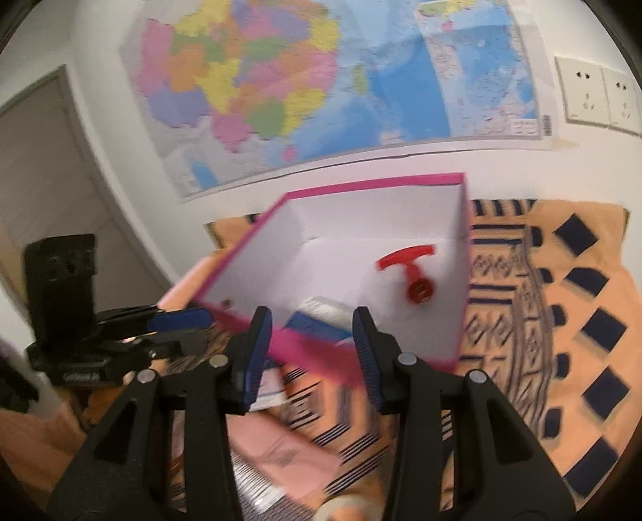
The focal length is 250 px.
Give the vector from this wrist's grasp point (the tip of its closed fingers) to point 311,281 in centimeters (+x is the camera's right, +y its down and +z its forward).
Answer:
(-0.1, 1.0, 25.1)

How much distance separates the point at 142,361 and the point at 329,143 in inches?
14.60

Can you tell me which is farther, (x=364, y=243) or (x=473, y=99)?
(x=364, y=243)

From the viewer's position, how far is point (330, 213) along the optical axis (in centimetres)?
40.1

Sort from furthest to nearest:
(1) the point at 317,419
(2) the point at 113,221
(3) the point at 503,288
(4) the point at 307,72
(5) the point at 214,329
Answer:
(2) the point at 113,221, (5) the point at 214,329, (4) the point at 307,72, (3) the point at 503,288, (1) the point at 317,419

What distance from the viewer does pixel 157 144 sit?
616 mm

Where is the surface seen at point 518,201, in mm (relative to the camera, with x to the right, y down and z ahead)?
(277, -67, 238)

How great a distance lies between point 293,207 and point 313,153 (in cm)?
10.1

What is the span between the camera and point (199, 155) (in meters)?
0.547

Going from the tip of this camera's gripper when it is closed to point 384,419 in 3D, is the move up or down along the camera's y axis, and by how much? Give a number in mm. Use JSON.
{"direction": "down", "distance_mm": 120}

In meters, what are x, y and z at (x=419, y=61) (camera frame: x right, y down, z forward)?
(0.134, -0.235, 0.216)

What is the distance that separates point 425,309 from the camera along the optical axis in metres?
0.258

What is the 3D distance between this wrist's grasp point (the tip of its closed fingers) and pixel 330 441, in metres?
0.154

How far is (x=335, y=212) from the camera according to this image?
1.299 ft

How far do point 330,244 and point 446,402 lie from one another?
377mm

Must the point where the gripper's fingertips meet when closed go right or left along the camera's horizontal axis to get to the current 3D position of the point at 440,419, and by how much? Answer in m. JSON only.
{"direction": "right", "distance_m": 0.034}

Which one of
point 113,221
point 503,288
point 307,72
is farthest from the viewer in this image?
point 113,221

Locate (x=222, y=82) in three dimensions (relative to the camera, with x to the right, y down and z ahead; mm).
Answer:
(-171, -326, 371)

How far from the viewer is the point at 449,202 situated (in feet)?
0.934

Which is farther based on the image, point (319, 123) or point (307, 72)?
point (319, 123)

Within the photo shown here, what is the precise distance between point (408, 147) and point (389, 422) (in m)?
0.334

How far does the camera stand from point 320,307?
0.964 ft

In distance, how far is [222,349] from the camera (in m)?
0.336

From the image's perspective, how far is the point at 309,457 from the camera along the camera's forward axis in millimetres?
163

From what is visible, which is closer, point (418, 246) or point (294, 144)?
point (418, 246)

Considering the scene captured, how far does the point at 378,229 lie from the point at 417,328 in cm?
17.9

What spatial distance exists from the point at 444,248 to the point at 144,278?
1519mm
